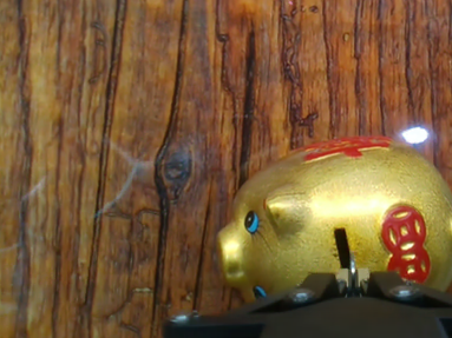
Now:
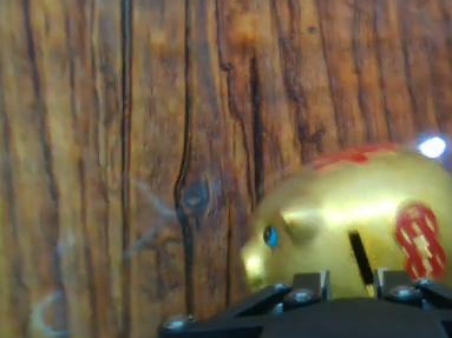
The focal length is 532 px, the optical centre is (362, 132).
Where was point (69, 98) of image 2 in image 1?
[53, 51]
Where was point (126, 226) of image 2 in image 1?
[101, 191]
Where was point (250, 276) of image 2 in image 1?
[226, 259]
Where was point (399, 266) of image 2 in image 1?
[382, 267]
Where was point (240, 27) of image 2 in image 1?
out of view
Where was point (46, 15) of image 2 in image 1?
out of view
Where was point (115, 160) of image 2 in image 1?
[96, 122]
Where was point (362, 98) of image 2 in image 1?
[359, 85]
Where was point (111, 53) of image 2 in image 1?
[103, 10]
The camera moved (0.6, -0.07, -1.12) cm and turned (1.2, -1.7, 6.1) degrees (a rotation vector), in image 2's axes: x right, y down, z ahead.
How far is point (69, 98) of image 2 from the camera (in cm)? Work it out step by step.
Same point in image 1: (53, 51)
Lens distortion: small
Corrected for the turn = (53, 51) rotated by (-1.2, 1.7, -6.1) degrees = (68, 95)
Parallax in y = 95 − 98 = -3 px, too small to triangulate
Estimated depth ≈ 38.9 cm
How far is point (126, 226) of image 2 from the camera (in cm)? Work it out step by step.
Same point in image 1: (101, 191)
Lens distortion: small
Corrected for the turn = (101, 191) rotated by (-1.2, 1.7, -6.1) degrees = (128, 228)
Parallax in x = 128 − 126 = 2 px, too small to triangulate
Estimated depth ≈ 39.5 cm
